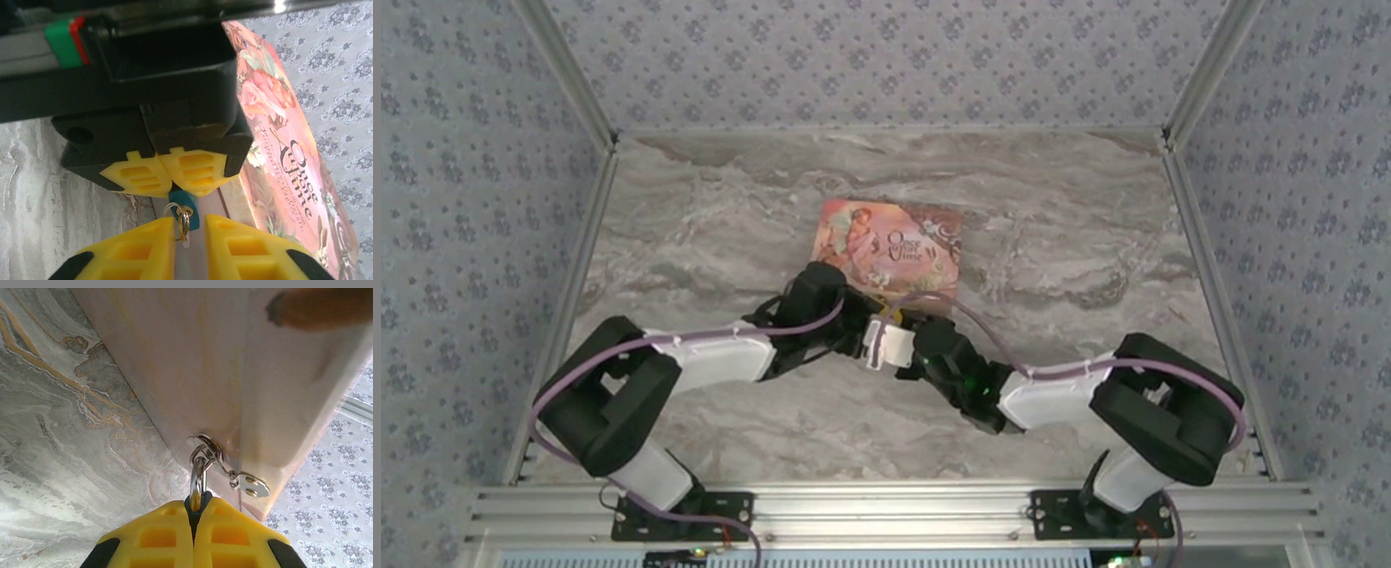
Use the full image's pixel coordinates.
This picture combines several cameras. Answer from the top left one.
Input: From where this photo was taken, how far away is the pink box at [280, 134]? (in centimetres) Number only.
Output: 18.8
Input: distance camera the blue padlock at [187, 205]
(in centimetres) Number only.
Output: 10.4
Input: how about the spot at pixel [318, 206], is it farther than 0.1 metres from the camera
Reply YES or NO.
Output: YES
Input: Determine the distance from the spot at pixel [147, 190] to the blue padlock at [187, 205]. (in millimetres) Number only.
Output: 24
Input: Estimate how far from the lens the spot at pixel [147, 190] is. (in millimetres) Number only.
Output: 88
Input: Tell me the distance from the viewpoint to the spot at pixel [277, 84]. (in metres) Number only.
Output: 0.231
